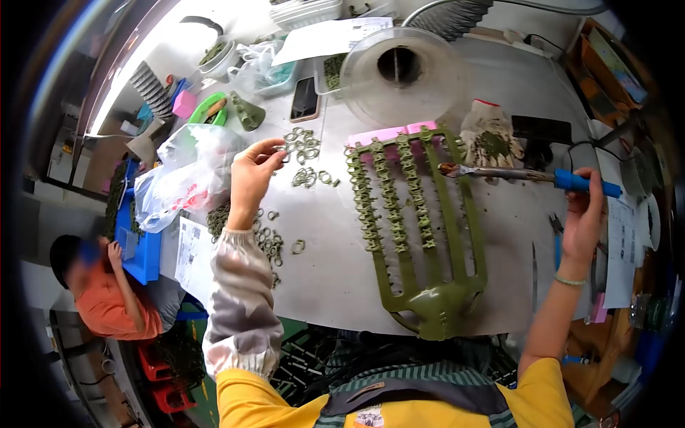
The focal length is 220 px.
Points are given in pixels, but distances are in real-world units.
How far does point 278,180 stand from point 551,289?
1.924 feet

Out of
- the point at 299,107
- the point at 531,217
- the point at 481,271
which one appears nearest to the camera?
the point at 481,271

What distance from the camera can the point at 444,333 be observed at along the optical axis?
27.8cm

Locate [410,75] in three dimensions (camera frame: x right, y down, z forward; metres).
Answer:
(0.136, -0.350, 0.418)

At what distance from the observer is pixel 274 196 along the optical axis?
18.68 inches

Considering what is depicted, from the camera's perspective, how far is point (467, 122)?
380mm

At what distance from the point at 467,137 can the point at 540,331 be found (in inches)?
15.38

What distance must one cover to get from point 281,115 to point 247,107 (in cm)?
9.7

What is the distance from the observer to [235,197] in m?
0.29

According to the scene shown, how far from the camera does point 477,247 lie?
309 millimetres

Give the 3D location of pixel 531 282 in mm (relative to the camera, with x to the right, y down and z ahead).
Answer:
(353, 116, 317)

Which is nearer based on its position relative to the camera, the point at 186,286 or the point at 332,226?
the point at 332,226

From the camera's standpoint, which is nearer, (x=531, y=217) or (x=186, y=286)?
(x=531, y=217)

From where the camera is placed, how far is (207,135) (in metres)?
0.38

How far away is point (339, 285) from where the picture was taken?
1.347 feet

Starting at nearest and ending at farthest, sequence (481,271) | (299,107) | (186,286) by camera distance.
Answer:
(481,271), (186,286), (299,107)

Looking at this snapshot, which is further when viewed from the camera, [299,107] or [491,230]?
[299,107]

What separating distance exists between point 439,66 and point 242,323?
54.8 centimetres

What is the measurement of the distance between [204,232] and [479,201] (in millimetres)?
682

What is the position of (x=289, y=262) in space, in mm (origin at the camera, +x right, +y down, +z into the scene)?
(-133, 79, 442)

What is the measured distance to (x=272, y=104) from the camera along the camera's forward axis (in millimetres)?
532

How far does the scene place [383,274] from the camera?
33.3 cm

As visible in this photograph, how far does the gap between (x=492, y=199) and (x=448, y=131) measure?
0.517 feet
